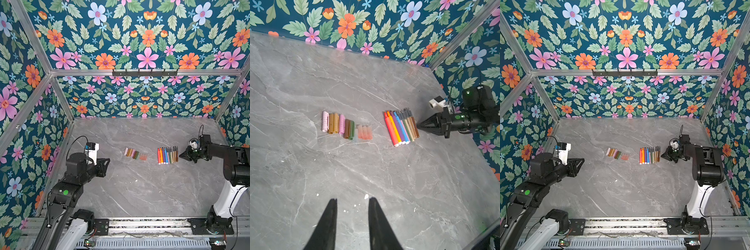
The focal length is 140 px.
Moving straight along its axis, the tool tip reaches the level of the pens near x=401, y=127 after 37 cm.
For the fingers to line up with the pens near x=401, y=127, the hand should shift 17 cm right.
